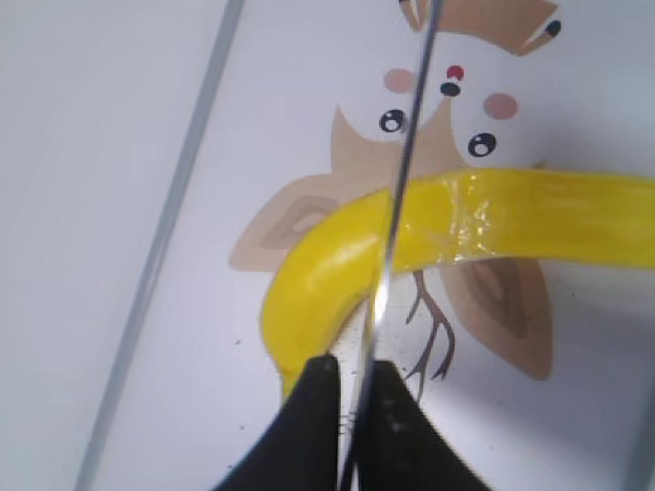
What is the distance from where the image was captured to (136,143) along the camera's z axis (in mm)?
294

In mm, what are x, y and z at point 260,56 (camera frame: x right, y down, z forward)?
(-30, -84, 275)

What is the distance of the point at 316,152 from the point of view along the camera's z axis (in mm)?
267

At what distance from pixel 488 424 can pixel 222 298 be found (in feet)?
0.404

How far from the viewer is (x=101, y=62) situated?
11.82 inches

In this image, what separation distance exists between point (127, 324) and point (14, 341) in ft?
0.210

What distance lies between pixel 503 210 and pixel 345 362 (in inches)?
3.62

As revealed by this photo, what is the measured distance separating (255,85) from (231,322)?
0.105 meters

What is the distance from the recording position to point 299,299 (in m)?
0.235

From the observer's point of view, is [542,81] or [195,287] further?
[195,287]

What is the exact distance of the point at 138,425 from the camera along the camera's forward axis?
0.929ft

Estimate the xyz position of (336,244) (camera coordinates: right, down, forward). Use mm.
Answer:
(3, 0, 230)

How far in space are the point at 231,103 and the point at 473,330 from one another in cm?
14.4

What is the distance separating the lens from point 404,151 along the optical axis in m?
0.257

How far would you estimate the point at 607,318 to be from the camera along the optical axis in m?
0.235

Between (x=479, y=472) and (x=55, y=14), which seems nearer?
(x=479, y=472)

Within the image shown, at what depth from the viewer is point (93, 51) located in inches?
11.88

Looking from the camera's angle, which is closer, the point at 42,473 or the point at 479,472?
the point at 479,472

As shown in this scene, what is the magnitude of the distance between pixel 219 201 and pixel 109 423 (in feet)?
0.371

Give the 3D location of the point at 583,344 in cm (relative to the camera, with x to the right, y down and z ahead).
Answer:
(9.7, 3.8, 23.6)

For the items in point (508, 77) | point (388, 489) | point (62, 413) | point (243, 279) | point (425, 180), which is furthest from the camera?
point (62, 413)

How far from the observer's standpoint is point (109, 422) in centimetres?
28.7

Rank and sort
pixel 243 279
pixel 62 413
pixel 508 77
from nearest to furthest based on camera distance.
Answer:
pixel 508 77 < pixel 243 279 < pixel 62 413
